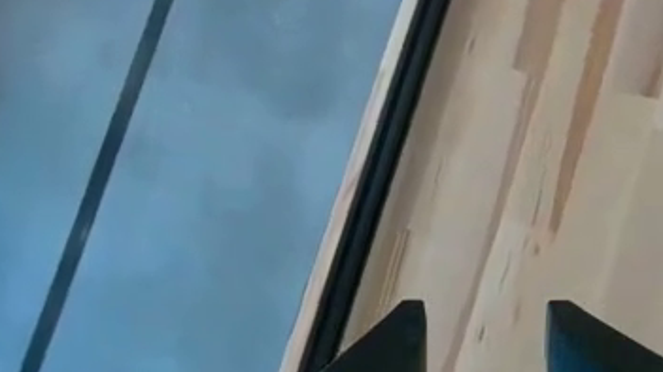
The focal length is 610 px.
Question: Give the depth of pixel (314, 244) relative to the camera.
Answer: 1.513 m

Question: Out of pixel (459, 280) and pixel (220, 67), which one is the farther away?
Answer: pixel (220, 67)

Question: From this vantage point, how far off is pixel (318, 157)?
Answer: 1.571 m

Question: Please determine how far apart pixel (459, 280) and pixel (220, 67) are.
Answer: 1.465 m

Question: Estimate how far from the lens pixel (541, 312) is.
Answer: 0.417 m

